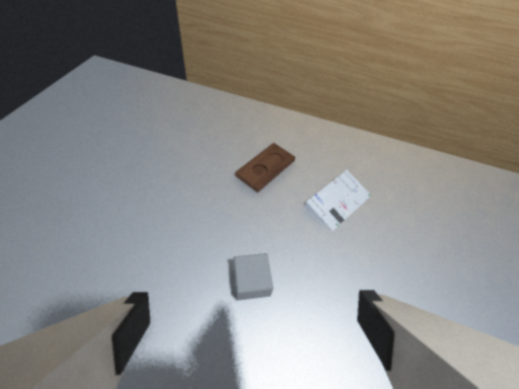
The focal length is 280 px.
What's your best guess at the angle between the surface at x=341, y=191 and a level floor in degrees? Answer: 13°
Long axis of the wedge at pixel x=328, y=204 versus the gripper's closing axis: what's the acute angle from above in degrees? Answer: 42°
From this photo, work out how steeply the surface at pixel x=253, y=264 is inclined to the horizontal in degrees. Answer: 0°
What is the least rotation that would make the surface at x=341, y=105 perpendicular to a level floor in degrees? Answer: 0°
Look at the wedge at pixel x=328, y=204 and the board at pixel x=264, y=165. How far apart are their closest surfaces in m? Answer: 0.062 m
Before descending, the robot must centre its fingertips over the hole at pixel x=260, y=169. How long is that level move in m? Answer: 0.248 m
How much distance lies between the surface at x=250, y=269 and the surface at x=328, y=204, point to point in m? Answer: 0.154 m
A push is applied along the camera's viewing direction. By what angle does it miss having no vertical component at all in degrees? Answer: 54°
